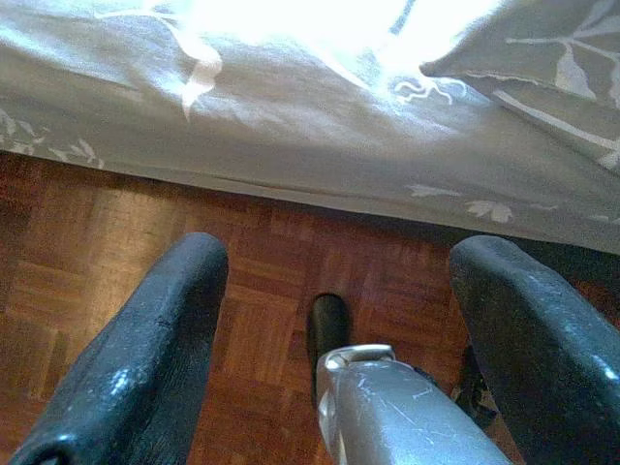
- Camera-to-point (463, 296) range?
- 97 millimeters
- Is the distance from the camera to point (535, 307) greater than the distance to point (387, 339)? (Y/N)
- N
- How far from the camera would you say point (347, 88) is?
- 261 millimeters
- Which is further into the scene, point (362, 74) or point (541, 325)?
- point (362, 74)
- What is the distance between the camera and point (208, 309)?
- 85 millimeters
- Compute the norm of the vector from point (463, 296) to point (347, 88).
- 199 millimeters
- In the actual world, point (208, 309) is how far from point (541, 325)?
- 65 millimeters
